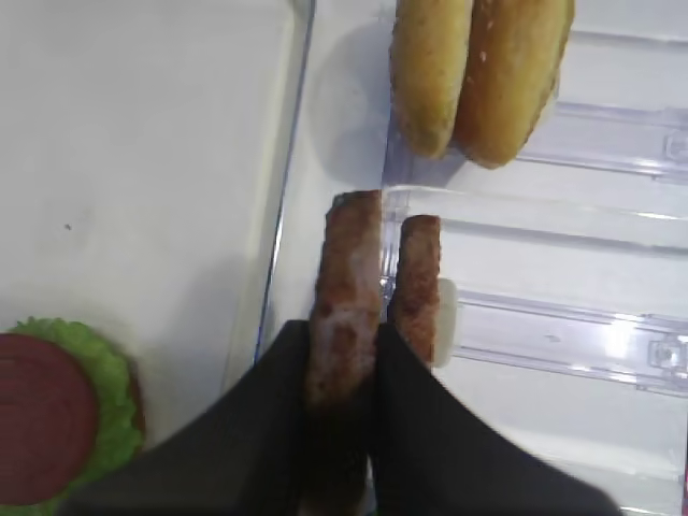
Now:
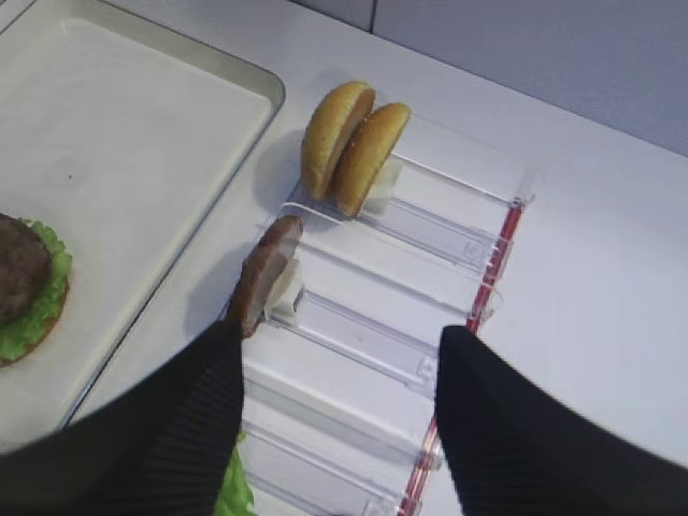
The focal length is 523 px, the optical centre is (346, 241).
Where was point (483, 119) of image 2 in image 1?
out of view
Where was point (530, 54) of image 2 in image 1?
out of view
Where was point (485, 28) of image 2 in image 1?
out of view
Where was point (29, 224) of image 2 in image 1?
[47, 326]
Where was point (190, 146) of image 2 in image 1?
[210, 124]
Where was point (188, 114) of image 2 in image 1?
[187, 74]
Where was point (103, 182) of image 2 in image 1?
[116, 220]
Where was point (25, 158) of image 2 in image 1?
[1, 221]
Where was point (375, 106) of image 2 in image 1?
out of view
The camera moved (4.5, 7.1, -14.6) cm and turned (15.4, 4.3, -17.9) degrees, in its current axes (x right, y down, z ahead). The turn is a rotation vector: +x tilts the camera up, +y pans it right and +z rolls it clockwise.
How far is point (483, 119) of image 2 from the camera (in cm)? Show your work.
In image 1: out of view, so can't triangulate
Estimated depth ≈ 49.3 cm
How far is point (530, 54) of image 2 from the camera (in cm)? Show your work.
In image 1: out of view, so can't triangulate
Estimated depth ≈ 47.2 cm
